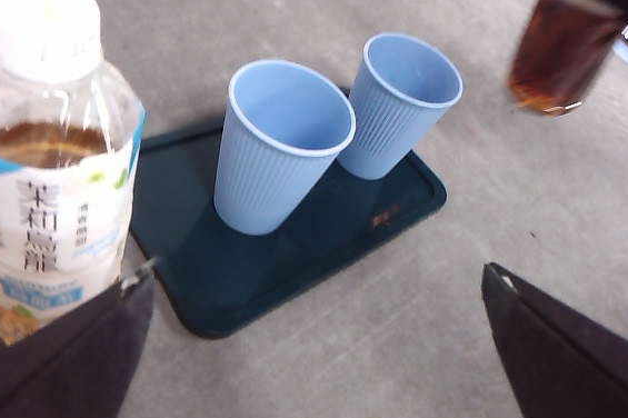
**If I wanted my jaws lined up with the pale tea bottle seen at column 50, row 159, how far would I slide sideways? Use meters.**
0.088 m to the left

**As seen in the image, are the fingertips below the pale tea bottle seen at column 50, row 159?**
yes

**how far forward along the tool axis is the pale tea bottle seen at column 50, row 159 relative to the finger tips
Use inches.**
1.9 in

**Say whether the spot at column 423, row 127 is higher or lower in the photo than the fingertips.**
higher

